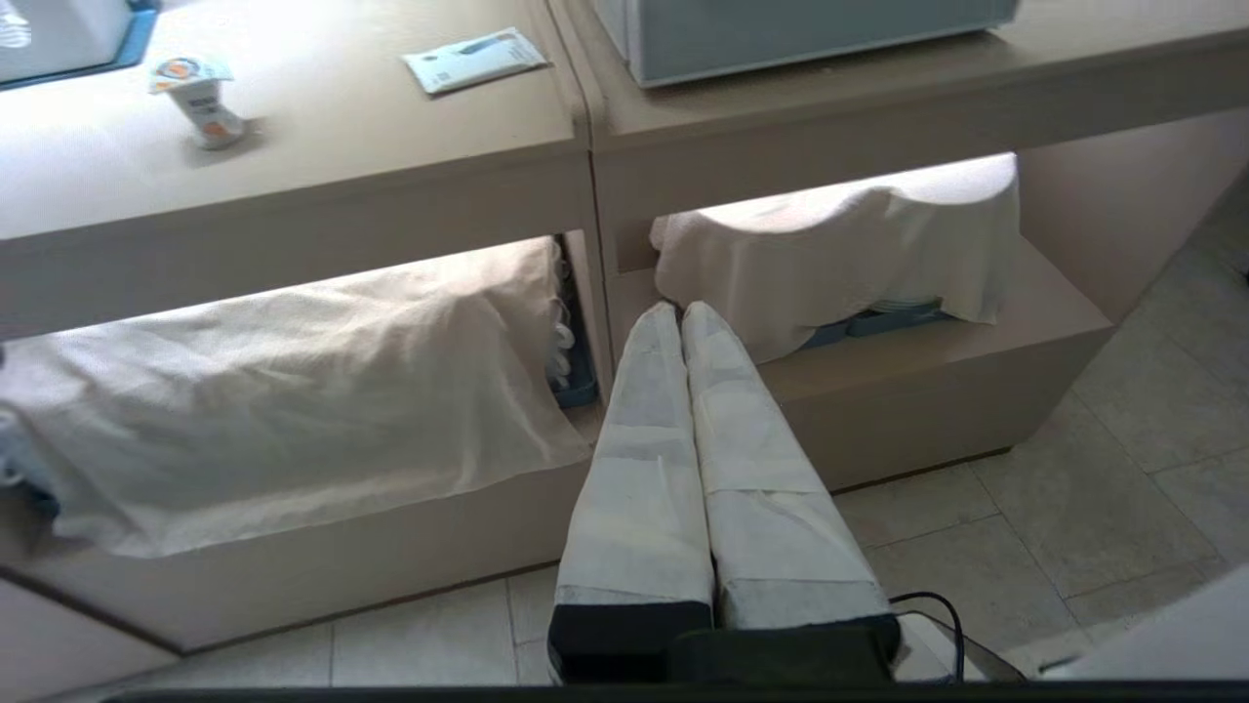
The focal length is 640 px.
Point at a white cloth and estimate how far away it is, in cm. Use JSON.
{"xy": [327, 401], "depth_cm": 85.9}
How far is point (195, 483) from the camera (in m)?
0.883
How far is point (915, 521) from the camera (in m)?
1.283
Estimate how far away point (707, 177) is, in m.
0.628
